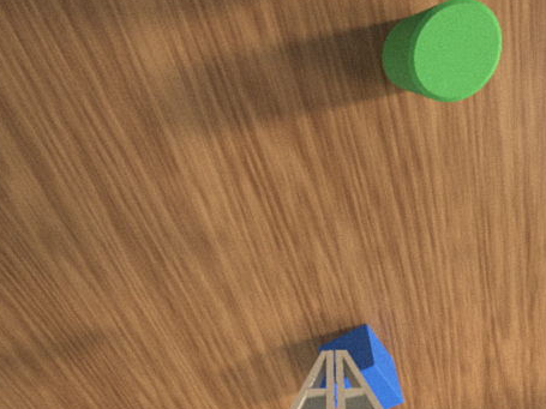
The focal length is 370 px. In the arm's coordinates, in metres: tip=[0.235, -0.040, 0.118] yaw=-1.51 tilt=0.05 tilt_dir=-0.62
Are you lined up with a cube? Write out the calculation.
Cube: at (369, 364)
Going straight down, the gripper lands at: (328, 276)
Error right in the image ≈ 0.016 m
Error up in the image ≈ -0.029 m
Image right, in the arm's axes = (cos(yaw), sin(yaw)) = (cos(-1.51), sin(-1.51)) = (0.061, -0.998)
Image up, in the arm's axes = (-sin(yaw), cos(yaw)) = (0.998, 0.061)
Move = error right * image right + error up * image up = 0.016 * (0.061, -0.998) + (-0.029) * (0.998, 0.061) = (-0.028, -0.018) m
Goal = tip + move = (0.235, -0.040) + (-0.028, -0.018) = (0.207, -0.058) m
Distance to move = sqrt((-0.028)^2 + (-0.018)^2) = 0.033 m
Lined up (within 0.02 m)? 0.033 >= 0.02, so no
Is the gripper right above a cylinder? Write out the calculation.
Cylinder: at (444, 50)
Going straight down, the gripper lands at: (328, 276)
Error right in the image ≈ 0.031 m
Error up in the image ≈ 0.094 m
Image right, in the arm's axes = (cos(yaw), sin(yaw)) = (cos(-1.51), sin(-1.51)) = (0.061, -0.998)
Image up, in the arm's axes = (-sin(yaw), cos(yaw)) = (0.998, 0.061)
Move = error right * image right + error up * image up = 0.031 * (0.061, -0.998) + 0.094 * (0.998, 0.061) = (0.096, -0.025) m
Goal = tip + move = (0.235, -0.040) + (0.096, -0.025) = (0.331, -0.065) m
Distance to move = sqrt(0.096^2 + (-0.025)^2) = 0.099 m
Lined up (within 0.02 m)? 0.099 >= 0.02, so no
